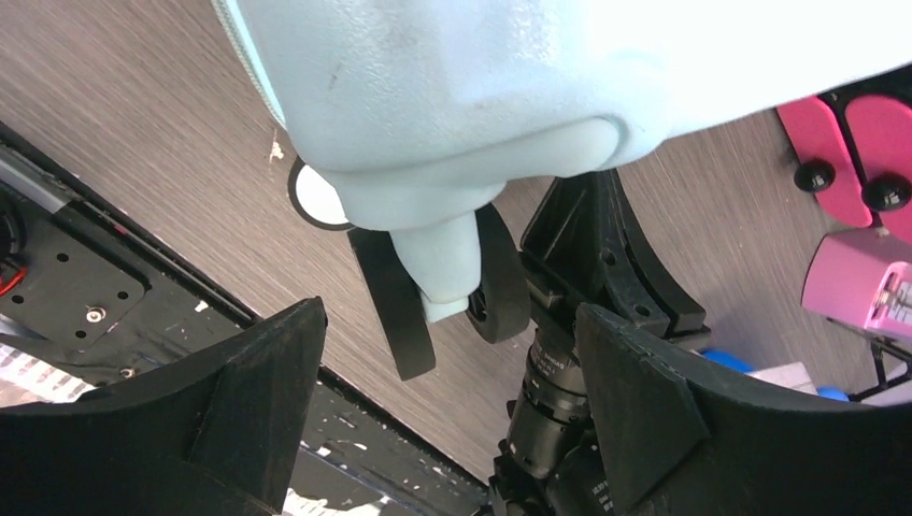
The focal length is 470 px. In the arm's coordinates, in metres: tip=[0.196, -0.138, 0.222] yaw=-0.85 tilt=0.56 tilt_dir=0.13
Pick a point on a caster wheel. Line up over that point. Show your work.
Caster wheel: pixel (815, 174)
Where the gripper would land: (353, 173)
Offset right in the image ≈ 0.402 m
Offset up in the image ≈ -0.019 m
Image right, in the arm's axes = (cos(yaw), sin(yaw)) = (cos(-0.85), sin(-0.85)) = (0.660, -0.751)
Image up, in the arm's axes = (-sin(yaw), cos(yaw)) = (0.751, 0.660)
Move = offset right × image right + offset up × image up = 0.402 × (0.660, -0.751) + (-0.019) × (0.751, 0.660) = (0.251, -0.314) m
New position = tip + move = (0.196, -0.138) + (0.251, -0.314) = (0.447, -0.452) m
Distance to move = √(0.251² + (-0.314)²) = 0.402 m
Lined up before the move (within 0.02 m)? 0.402 ≥ 0.02, so no
